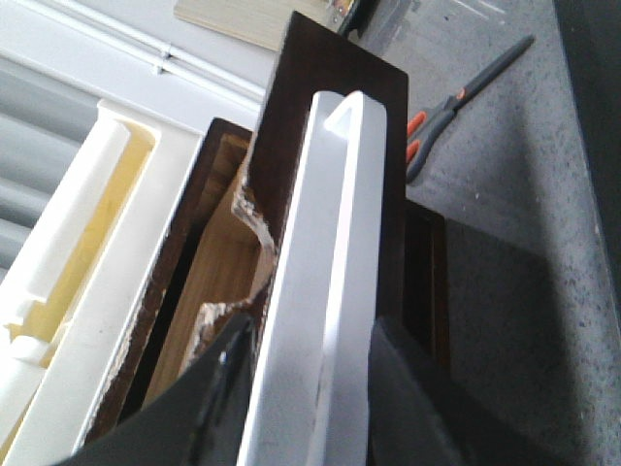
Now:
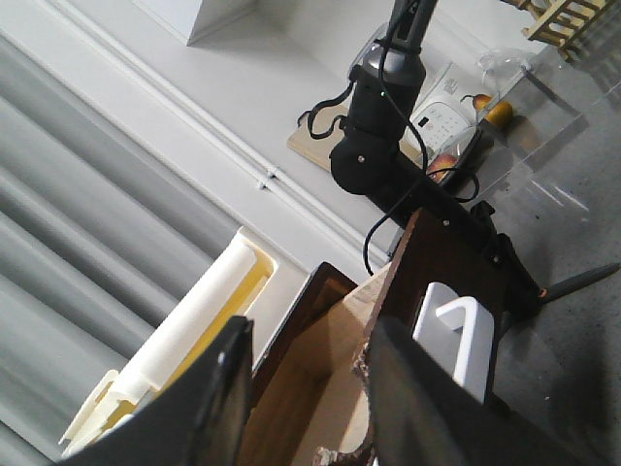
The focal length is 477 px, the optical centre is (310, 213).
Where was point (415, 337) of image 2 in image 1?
[304, 158]
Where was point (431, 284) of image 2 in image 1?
[316, 95]
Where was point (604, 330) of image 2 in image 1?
[523, 110]
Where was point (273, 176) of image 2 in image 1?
[168, 55]
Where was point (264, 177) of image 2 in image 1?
[159, 59]
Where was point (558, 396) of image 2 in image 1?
[487, 190]
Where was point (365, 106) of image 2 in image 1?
moved
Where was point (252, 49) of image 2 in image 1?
out of view
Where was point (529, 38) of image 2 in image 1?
out of view
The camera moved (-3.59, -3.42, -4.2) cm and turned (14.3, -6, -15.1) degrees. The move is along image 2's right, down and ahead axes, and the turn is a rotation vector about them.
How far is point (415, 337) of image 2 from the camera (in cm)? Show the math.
In image 1: (304, 158)
Lens distortion: small
Corrected for the turn = (304, 158) rotated by (-14.3, 6, 15.1) degrees = (353, 283)
Parallax in x = 353 − 415 = -62 px
Pixels from centre = 353 − 310 = 43 px
Depth = (focal length × move right − pixels from centre × move ahead) ÷ parallax = (477 × (-3.59) − 43 × (-4.2)) ÷ (-62) = (-1712.43 − (-180.6)) ÷ (-62) = -1531.83 ÷ (-62) = 24.7 cm
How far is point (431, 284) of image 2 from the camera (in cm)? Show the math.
In image 1: (316, 95)
Lens distortion: small
Corrected for the turn = (316, 95) rotated by (-14.3, 6, 15.1) degrees = (380, 227)
Parallax in y = 227 − 284 = -57 px
Pixels from centre = 227 − 213 = 14 px
Depth = (focal length × move down − pixels from centre × move ahead) ÷ parallax = (477 × (-3.42) − 14 × (-4.2)) ÷ (-57) = (-1631.34 − (-58.8)) ÷ (-57) = -1572.54 ÷ (-57) = 27.6 cm
